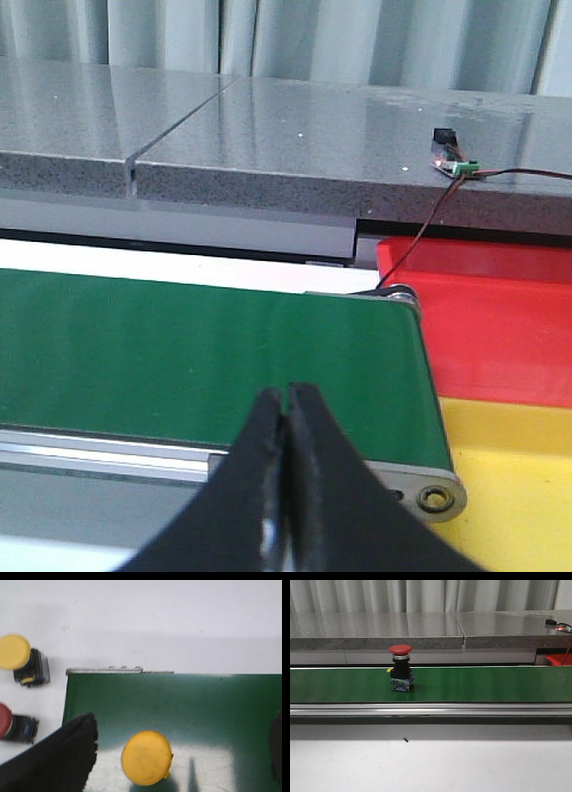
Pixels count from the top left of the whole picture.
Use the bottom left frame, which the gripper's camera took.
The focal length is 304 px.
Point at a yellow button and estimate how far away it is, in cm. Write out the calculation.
Pixel: (146, 757)
Edge pixels: (134, 734), (158, 781)
Size in pixels = sqrt((158 - 134)**2 + (781 - 734)**2) = 53 px
Actual size ~ 3.4 cm
Distance = focal length * actual size / size in pixels = 304 * 3.4 / 53 = 19.5 cm
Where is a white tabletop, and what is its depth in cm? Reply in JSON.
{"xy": [234, 609], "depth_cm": 43.2}
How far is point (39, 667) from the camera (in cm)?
34.8
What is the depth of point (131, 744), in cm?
20.3
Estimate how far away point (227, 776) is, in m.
0.29
